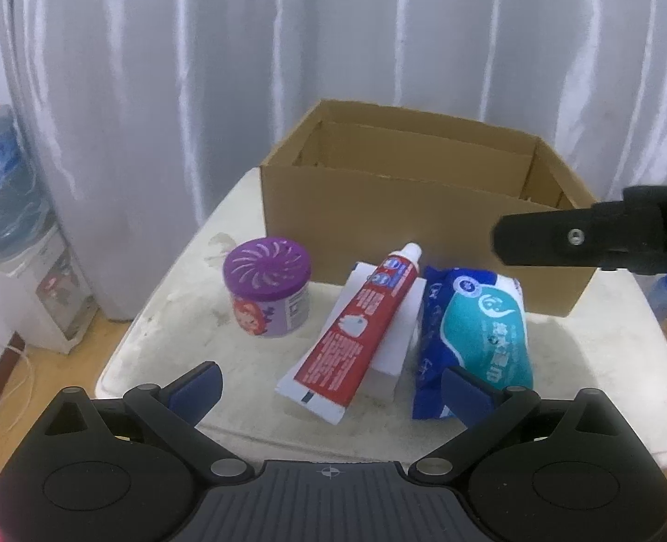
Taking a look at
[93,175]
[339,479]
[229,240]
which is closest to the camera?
[339,479]

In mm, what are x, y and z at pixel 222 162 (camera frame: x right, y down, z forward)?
(-189, -187, 566)

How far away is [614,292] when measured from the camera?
1.072 feet

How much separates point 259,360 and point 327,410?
93mm

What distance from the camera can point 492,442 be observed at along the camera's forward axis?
0.066 meters

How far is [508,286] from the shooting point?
23.0 cm

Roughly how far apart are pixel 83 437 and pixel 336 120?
0.428 m

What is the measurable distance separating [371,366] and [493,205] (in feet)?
0.481

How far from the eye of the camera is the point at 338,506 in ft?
0.162

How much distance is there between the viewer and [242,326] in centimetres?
27.7

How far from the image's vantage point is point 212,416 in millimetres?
225

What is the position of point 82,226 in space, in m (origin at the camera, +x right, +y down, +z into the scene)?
(-0.634, -0.121, 0.726)

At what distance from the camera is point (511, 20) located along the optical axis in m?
0.350

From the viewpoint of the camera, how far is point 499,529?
4.0 cm

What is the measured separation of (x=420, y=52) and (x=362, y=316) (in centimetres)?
40.4

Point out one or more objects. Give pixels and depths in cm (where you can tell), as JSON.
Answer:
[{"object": "white table", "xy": [609, 351], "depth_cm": 26.3}, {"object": "purple-lidded jar", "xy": [267, 286], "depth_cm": 25.0}, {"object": "white block", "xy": [395, 346], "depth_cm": 22.6}, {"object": "blue-teal wipes pack", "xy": [475, 337], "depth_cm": 19.5}, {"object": "red toothpaste tube", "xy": [358, 332], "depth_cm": 21.5}, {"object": "blue bottle", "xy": [2, 211]}]

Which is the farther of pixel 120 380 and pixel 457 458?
pixel 120 380

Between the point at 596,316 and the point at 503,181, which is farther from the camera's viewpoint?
the point at 503,181
